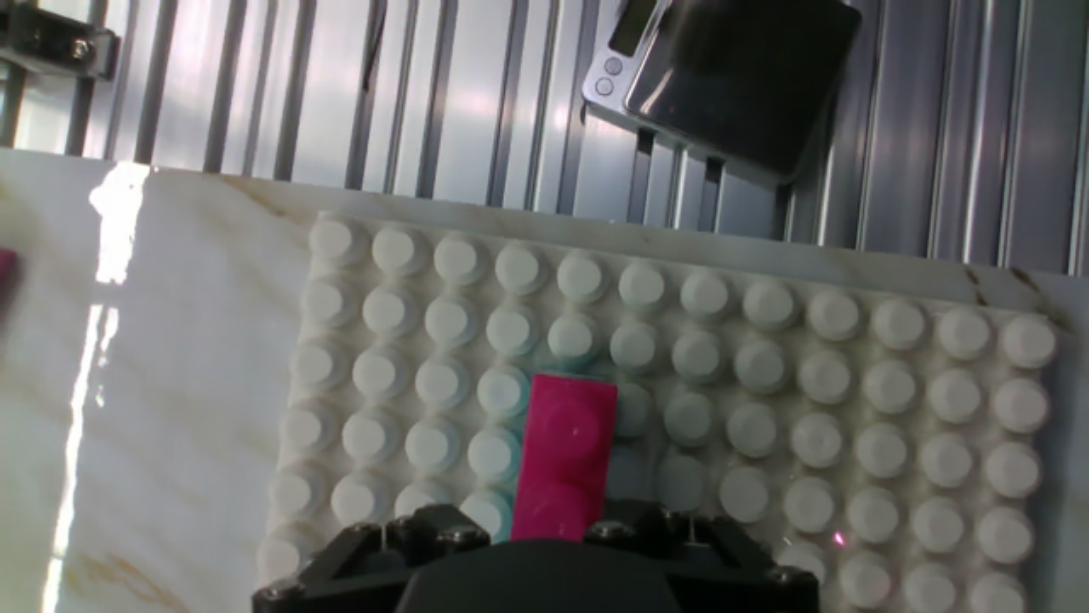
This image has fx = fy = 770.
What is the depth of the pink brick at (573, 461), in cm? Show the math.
Real size ≈ 3.0 cm
Edges: (522, 454), (608, 466)
Size in pixels = √((608 − 522)² + (466 − 454)²) = 87 px
Depth = focal length × real size ÷ size in pixels = 770 × 3.0 ÷ 87 = 26.6 cm
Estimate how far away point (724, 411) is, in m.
0.392
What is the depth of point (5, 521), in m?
0.422
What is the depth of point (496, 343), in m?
0.388
